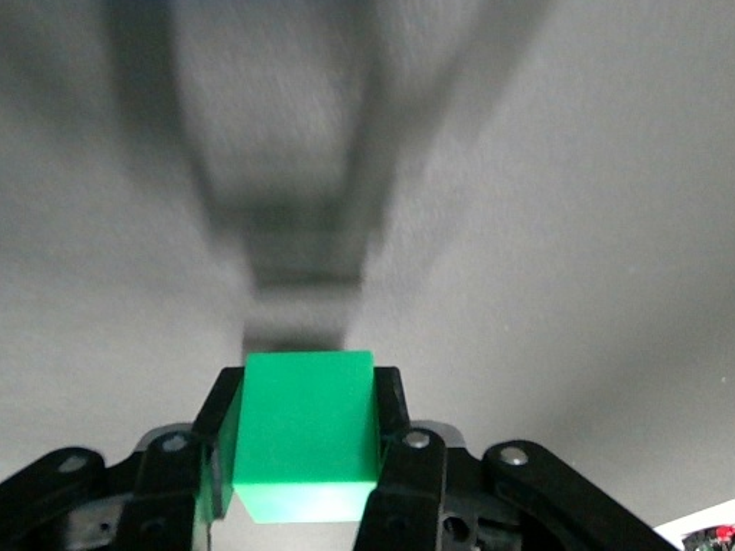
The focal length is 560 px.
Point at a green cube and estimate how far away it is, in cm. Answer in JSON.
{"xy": [305, 435], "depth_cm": 13.1}
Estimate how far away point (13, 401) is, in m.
0.244
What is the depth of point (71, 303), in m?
0.186
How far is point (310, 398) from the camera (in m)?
0.138
